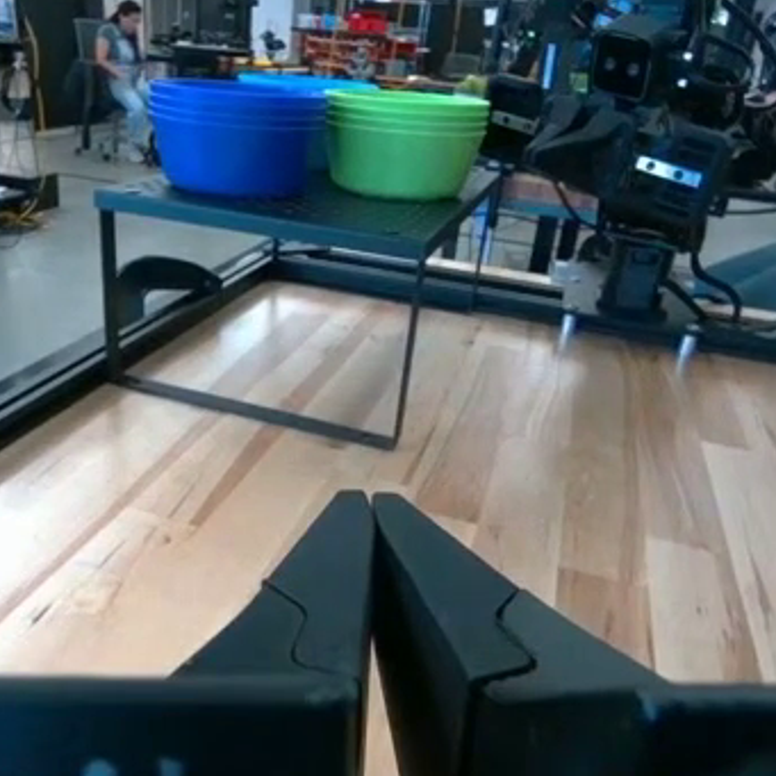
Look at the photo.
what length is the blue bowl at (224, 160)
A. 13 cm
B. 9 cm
B
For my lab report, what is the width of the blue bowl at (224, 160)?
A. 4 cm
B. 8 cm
A
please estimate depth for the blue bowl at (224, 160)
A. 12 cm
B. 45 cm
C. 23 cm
B
